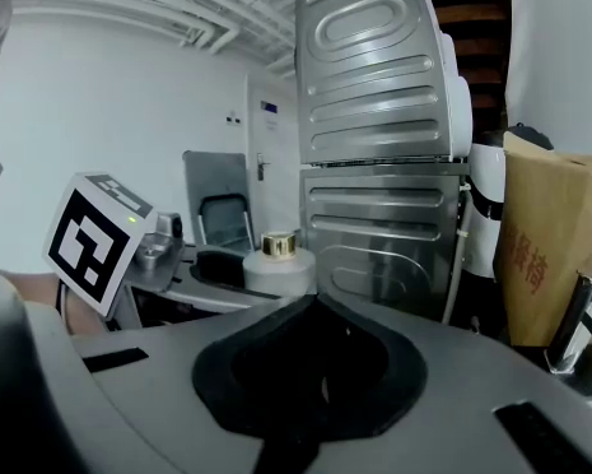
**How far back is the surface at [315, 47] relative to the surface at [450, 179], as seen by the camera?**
7.9 cm.

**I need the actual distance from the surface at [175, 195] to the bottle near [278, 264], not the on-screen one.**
173.8 cm.

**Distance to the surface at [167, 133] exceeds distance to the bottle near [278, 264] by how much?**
116.8 cm.

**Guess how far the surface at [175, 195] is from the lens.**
151.3 cm.

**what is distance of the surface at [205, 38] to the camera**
112.5 cm.

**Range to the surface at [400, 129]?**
39.9 cm.

